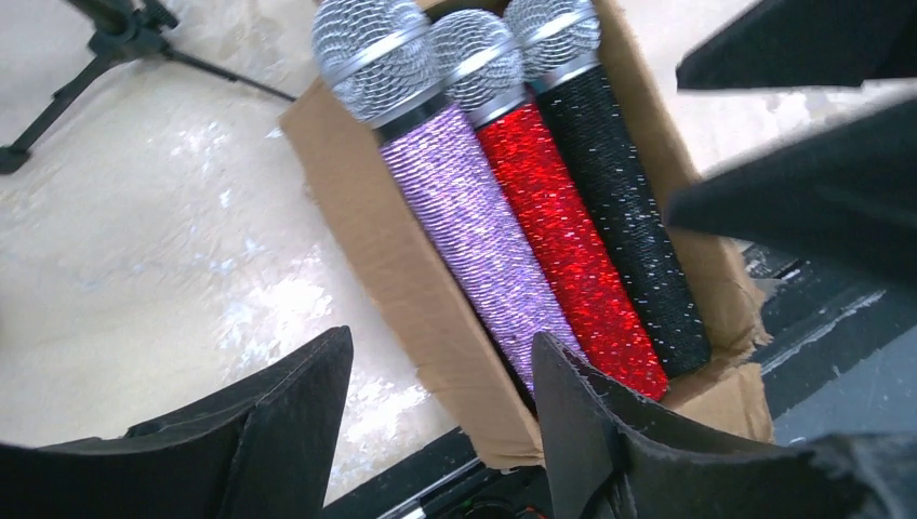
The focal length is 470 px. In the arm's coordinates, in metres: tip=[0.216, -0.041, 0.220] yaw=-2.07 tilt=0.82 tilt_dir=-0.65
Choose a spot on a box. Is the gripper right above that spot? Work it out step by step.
Box: at (396, 264)
Where the gripper would land: (419, 303)
Gap right in the picture ≈ -0.012 m
Gap up in the picture ≈ 0.021 m
Picture right, in the arm's axes = (cos(yaw), sin(yaw)) = (cos(-2.07), sin(-2.07)) = (-0.479, -0.878)
Picture up, in the arm's axes = (-sin(yaw), cos(yaw)) = (0.878, -0.479)
Move = gap right × picture right + gap up × picture up = -0.012 × (-0.479, -0.878) + 0.021 × (0.878, -0.479) = (0.024, 0.000) m
Goal = tip + move = (0.216, -0.041) + (0.024, 0.000) = (0.240, -0.041) m
Length of the move = √(0.024² + 0.000²) = 0.024 m
Lined up (within 0.02 m)? 0.024 ≥ 0.02, so no
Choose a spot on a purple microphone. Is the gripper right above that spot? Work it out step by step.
Purple microphone: at (371, 37)
Where the gripper would land: (419, 303)
Gap right in the picture ≈ -0.024 m
Gap up in the picture ≈ 0.109 m
Picture right, in the arm's axes = (cos(yaw), sin(yaw)) = (cos(-2.07), sin(-2.07)) = (-0.479, -0.878)
Picture up, in the arm's axes = (-sin(yaw), cos(yaw)) = (0.878, -0.479)
Move = gap right × picture right + gap up × picture up = -0.024 × (-0.479, -0.878) + 0.109 × (0.878, -0.479) = (0.107, -0.031) m
Goal = tip + move = (0.216, -0.041) + (0.107, -0.031) = (0.323, -0.072) m
Length of the move = √(0.107² + (-0.031)²) = 0.111 m
Lined up (within 0.02 m)? 0.111 ≥ 0.02, so no
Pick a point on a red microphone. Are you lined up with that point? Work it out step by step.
Red microphone: at (479, 54)
Where the gripper would land: (419, 303)
Gap right in the picture ≈ 0.023 m
Gap up in the picture ≈ 0.116 m
Picture right, in the arm's axes = (cos(yaw), sin(yaw)) = (cos(-2.07), sin(-2.07)) = (-0.479, -0.878)
Picture up, in the arm's axes = (-sin(yaw), cos(yaw)) = (0.878, -0.479)
Move = gap right × picture right + gap up × picture up = 0.023 × (-0.479, -0.878) + 0.116 × (0.878, -0.479) = (0.091, -0.076) m
Goal = tip + move = (0.216, -0.041) + (0.091, -0.076) = (0.307, -0.117) m
Length of the move = √(0.091² + (-0.076)²) = 0.119 m
Lined up (within 0.02 m)? 0.119 ≥ 0.02, so no
